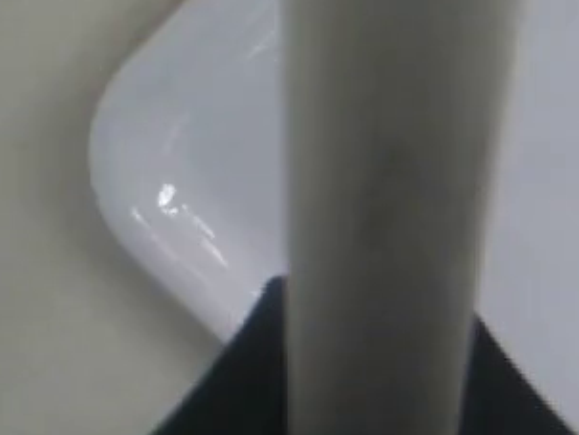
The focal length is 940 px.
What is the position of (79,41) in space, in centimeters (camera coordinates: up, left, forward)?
(3.9, 4.6, 20.8)

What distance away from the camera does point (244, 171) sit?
8.40 inches

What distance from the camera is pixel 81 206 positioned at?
8.74 inches

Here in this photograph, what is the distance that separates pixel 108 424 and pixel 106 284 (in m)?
0.036

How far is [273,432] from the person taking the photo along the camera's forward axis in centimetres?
8.4

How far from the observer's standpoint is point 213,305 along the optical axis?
0.720 feet

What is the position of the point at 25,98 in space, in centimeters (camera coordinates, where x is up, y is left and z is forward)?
(2.7, 5.8, 21.4)

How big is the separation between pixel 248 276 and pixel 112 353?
4.0 cm

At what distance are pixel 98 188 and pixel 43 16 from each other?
0.130ft

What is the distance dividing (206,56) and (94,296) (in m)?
0.064

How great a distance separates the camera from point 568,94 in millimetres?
196

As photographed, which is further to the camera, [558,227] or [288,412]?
[558,227]

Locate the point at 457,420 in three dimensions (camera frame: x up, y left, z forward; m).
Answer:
(-0.018, -0.015, 0.085)

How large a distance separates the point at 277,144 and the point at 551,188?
61mm

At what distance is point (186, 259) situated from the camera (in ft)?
0.710

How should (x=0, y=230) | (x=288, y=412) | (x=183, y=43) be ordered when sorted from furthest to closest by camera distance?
1. (x=0, y=230)
2. (x=183, y=43)
3. (x=288, y=412)

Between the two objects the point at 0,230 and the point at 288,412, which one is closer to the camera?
the point at 288,412

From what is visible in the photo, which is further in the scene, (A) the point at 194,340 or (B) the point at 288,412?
(A) the point at 194,340

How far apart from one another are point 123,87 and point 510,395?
138mm

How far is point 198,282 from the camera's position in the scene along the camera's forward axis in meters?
0.218

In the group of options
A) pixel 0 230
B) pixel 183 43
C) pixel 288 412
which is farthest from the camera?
pixel 0 230

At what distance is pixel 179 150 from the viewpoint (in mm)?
213

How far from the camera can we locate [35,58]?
0.210m
